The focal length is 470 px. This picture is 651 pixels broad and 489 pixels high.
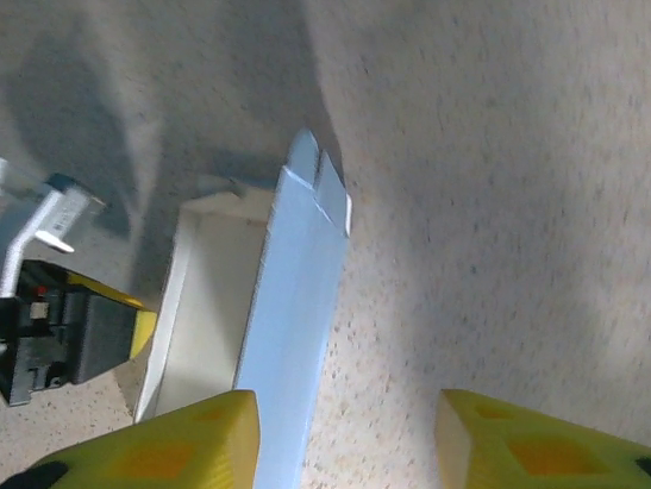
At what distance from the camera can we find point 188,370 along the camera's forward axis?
0.381m

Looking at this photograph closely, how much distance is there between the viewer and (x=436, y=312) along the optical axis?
340mm

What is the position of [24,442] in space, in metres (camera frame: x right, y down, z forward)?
(-0.261, 0.171, 0.409)

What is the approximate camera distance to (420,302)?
13.51 inches

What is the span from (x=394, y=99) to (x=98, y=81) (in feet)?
0.929

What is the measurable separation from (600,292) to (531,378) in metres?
0.077

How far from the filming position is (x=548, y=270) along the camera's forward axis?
32.4cm

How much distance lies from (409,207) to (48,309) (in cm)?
24.8

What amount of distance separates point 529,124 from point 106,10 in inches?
15.96

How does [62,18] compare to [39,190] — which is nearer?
[39,190]

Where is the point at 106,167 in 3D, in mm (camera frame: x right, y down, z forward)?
(-199, -71, 428)

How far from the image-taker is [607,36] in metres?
0.335

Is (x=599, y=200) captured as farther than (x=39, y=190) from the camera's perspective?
Yes

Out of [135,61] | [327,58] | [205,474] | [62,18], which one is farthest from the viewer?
[62,18]

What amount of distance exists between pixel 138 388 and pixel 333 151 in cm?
25.4

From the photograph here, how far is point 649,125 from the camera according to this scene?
0.320 m

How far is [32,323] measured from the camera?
0.269m

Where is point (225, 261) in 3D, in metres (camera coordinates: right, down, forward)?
(-0.082, 0.014, 0.386)

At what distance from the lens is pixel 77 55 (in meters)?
0.454

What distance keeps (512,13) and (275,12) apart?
7.79 inches

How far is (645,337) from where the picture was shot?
304mm

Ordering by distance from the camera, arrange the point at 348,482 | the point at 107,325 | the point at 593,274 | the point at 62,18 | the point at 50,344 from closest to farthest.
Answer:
1. the point at 50,344
2. the point at 107,325
3. the point at 593,274
4. the point at 348,482
5. the point at 62,18

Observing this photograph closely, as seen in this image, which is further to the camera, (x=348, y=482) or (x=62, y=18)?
(x=62, y=18)
